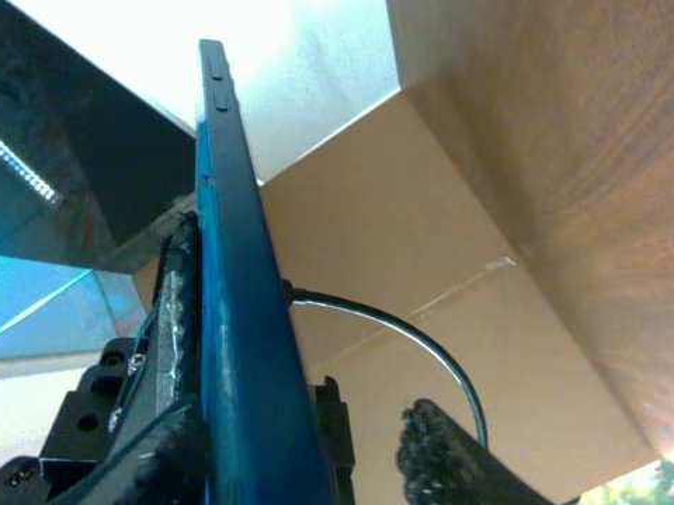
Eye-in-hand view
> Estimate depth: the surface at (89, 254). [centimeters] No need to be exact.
95 centimeters
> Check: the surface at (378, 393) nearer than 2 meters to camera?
yes
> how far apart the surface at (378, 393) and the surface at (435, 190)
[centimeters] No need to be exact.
40 centimeters
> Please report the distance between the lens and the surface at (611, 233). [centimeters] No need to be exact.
45 centimeters
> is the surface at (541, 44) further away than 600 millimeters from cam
no
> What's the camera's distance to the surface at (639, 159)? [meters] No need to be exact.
0.34 meters
